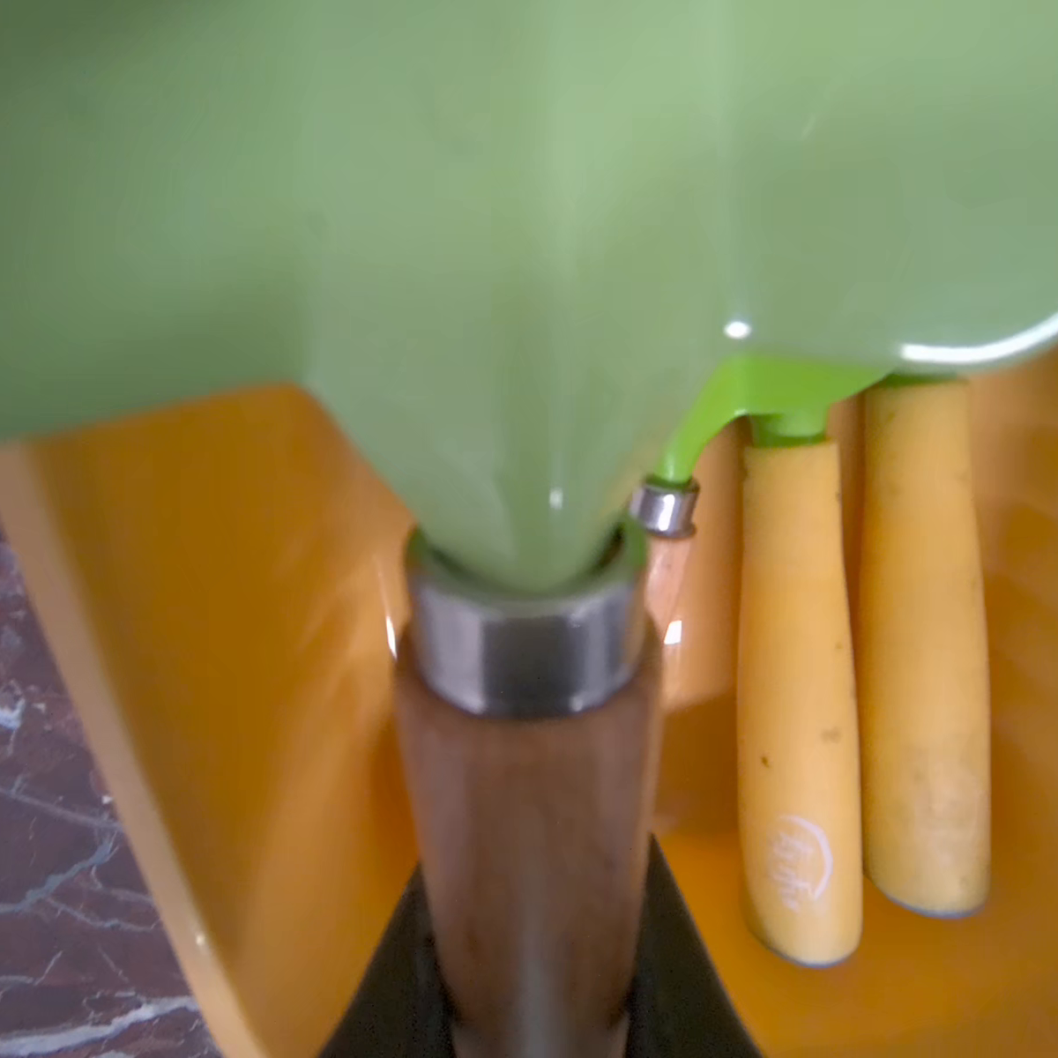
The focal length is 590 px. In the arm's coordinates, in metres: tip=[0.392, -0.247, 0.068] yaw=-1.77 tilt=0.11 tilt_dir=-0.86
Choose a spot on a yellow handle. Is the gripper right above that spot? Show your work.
Yellow handle: at (797, 718)
Going straight down, the gripper lands at: (529, 663)
Offset right in the picture ≈ 0.049 m
Offset up in the picture ≈ 0.010 m (measured in the arm's xy plane; from this camera angle, the point appears below the landing spot)
Picture right, in the arm's axes = (cos(yaw), sin(yaw)) = (cos(-1.77), sin(-1.77)) = (-0.198, -0.980)
Picture up, in the arm's axes = (-sin(yaw), cos(yaw)) = (0.980, -0.198)
Move = offset right · picture right + offset up · picture up = 0.049 · (-0.198, -0.980) + 0.010 · (0.980, -0.198) = (0.000, -0.050) m
New position = tip + move = (0.392, -0.247) + (0.000, -0.050) = (0.392, -0.297) m
Length of the move = √(0.000² + (-0.050)²) = 0.050 m
Lined up (within 0.02 m)? 0.050 ≥ 0.02, so no
